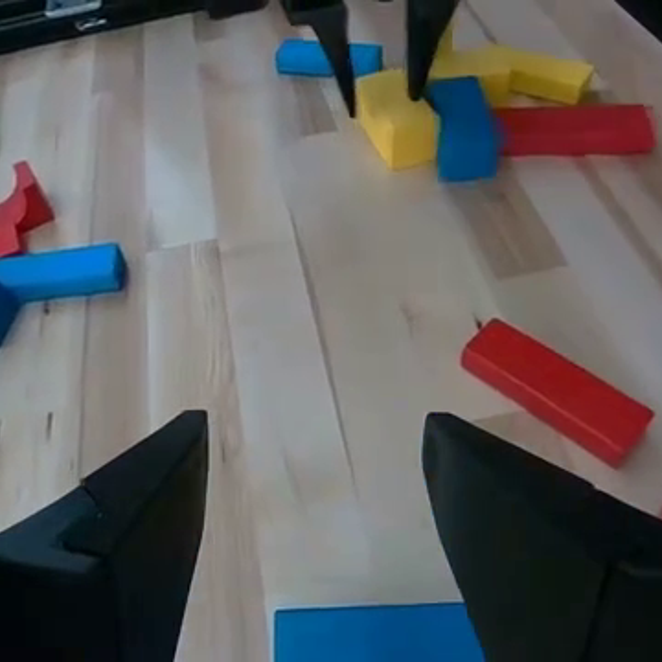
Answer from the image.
camera fixed. does the red block @ (569, 398) move left or right to get centred horizontally?
(a) right (b) left
Answer: (b) left
Can you confirm whether the red block @ (569, 398) is narrower than 4 cm?
(a) Yes (b) No
Answer: (a) Yes
